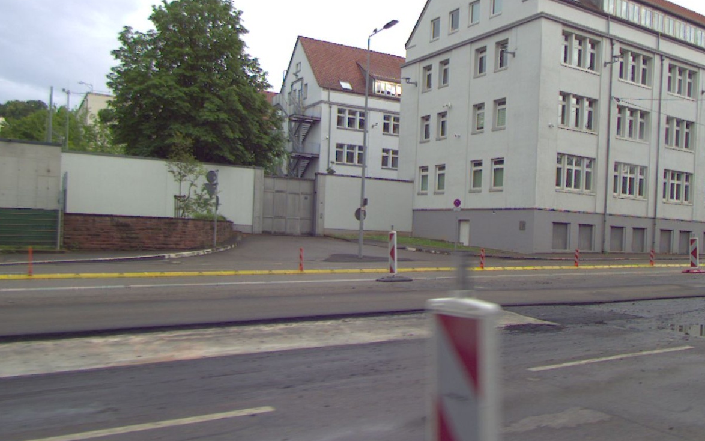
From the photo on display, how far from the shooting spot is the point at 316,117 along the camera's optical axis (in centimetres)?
6333

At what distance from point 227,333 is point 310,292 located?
130 inches

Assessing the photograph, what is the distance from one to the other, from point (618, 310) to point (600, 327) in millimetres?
2133

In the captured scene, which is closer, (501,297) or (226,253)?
(501,297)

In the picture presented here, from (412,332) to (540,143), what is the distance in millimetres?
30346

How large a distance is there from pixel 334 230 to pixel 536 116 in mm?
15397

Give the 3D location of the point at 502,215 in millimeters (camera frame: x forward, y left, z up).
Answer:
(37767, -9669, 264)

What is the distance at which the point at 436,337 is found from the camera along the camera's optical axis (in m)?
7.99

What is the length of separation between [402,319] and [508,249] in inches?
1052

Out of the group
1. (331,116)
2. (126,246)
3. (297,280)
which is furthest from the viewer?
(331,116)

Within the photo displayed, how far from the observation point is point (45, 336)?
7.58m

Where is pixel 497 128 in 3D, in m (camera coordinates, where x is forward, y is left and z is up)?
(38.48, -9.46, 5.73)

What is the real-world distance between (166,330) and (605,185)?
37.1 meters

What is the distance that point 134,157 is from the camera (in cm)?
3710

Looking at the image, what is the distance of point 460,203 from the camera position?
4134 centimetres

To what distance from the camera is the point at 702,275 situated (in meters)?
18.1

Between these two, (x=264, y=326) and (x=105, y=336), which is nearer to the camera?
(x=105, y=336)

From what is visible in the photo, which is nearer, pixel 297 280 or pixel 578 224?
pixel 297 280

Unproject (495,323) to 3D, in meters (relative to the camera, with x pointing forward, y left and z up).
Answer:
(9.13, -2.23, -1.54)

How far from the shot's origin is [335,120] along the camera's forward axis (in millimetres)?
66079

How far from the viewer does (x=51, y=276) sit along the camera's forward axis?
14.0 meters

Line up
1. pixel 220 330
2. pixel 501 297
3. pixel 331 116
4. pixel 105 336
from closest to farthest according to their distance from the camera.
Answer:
pixel 105 336 → pixel 220 330 → pixel 501 297 → pixel 331 116

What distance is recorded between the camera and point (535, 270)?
18360 millimetres
